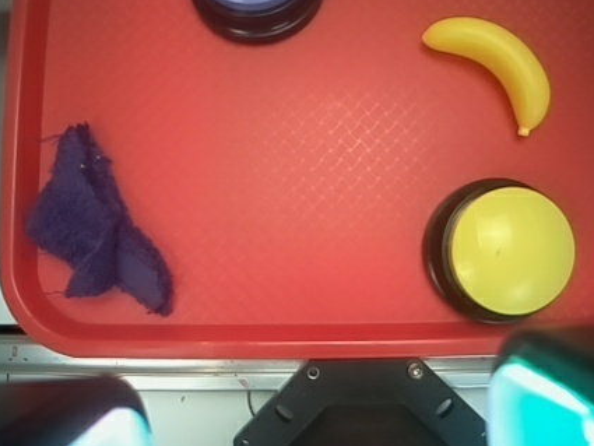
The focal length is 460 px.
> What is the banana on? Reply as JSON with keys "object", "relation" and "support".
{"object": "banana", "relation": "on", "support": "red tray"}
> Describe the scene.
A red tray seen from above holds a crumpled dark cloth, a curved yellow fruit shape and round objects with black bases. Parts of a gripper and a black bracket show along the bottom edge.
> How far off is the yellow-topped button @ column 502, row 250 from the toy banana @ column 496, row 62? No need to be exact. Tell me briefly.
Roughly 0.12 meters in a straight line.
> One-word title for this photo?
Tray
> Please tell me the depth of the yellow-topped button @ column 502, row 250 as seen from the camera. No need to be exact. Tell me briefly.
0.24 meters, roughly.
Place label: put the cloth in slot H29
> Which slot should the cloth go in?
The cloth should go in slot H29.
> Work out how far the spot at column 27, row 78 is from the camera's viewpoint. No need to be exact. Answer in a sentence.
The camera is 0.29 meters from the spot at column 27, row 78.
